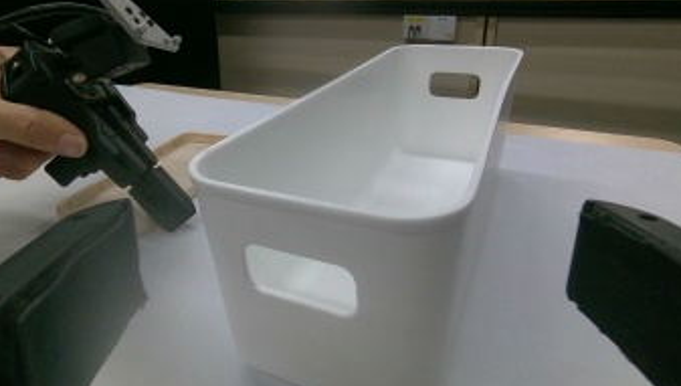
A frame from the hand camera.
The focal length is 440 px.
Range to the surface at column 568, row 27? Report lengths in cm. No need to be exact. It's roughly 132cm from the lens.
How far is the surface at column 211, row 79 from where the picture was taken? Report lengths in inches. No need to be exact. The camera is 59in from the surface at column 211, row 79.
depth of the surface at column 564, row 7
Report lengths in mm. Estimated at 1009mm.
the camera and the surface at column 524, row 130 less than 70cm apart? yes
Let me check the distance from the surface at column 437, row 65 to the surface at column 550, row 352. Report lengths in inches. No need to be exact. They're about 9in apart.
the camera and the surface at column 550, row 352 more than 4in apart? yes
